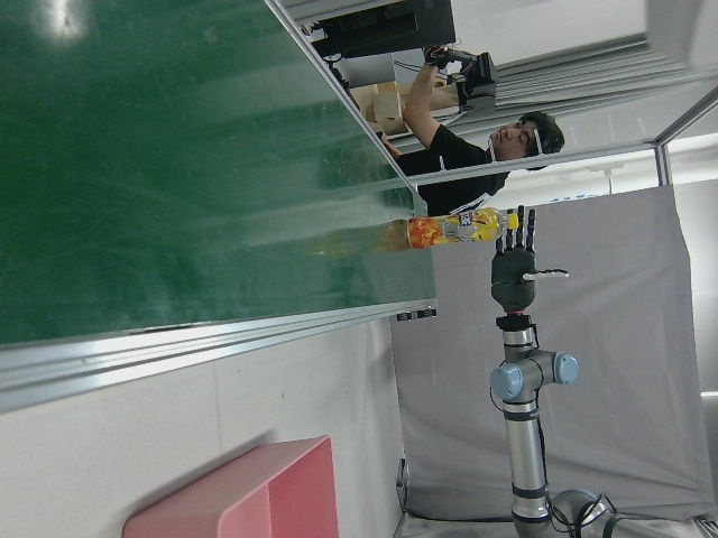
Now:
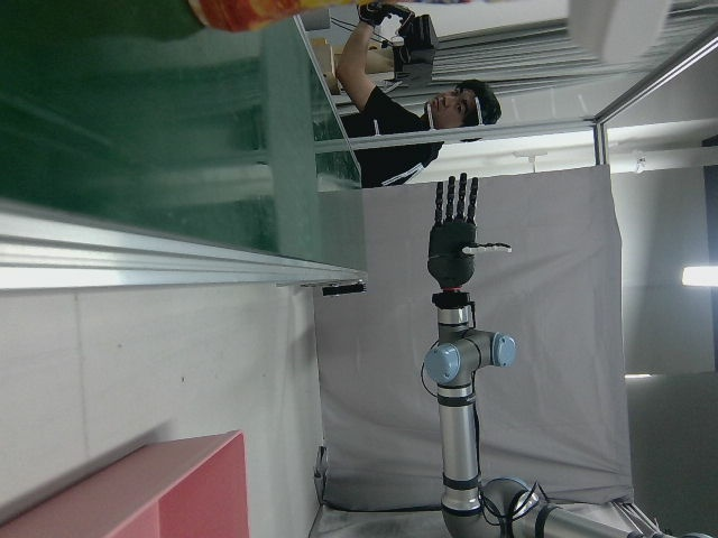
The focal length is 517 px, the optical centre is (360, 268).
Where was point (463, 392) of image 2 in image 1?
[527, 408]
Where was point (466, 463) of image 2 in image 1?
[533, 473]
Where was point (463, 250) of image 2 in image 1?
[524, 276]
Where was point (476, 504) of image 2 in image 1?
[544, 512]
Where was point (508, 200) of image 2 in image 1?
[572, 223]
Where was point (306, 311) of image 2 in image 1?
[384, 334]
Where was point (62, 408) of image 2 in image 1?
[205, 416]
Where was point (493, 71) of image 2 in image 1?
[560, 91]
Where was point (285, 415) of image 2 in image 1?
[367, 428]
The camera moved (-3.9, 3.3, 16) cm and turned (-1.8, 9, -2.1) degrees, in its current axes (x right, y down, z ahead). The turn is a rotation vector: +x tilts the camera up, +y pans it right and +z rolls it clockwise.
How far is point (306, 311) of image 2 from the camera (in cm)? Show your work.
Same point in image 1: (384, 334)
Lens distortion: small
With the camera's turn undone = (384, 334) rotated by (1.8, -9, 2.1) degrees = (300, 317)
Shift in x = 300 - 306 = -6 px, too small to triangulate
Estimated depth ≈ 157.1 cm
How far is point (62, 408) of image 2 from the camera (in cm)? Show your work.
Same point in image 1: (205, 416)
Lens distortion: small
With the camera's turn undone = (205, 416) rotated by (1.8, -9, 2.1) degrees = (108, 400)
Shift in x = 108 - 62 = 46 px
Pixels from centre = 108 - 360 = -252 px
Depth = (focal length · move right - pixels from centre · move ahead) / shift = (517 · (-3.9) - (-252) · 16) / 46 = (-2016.3 - (-4032)) / 46 = 2015.7 / 46 = 43.8 cm
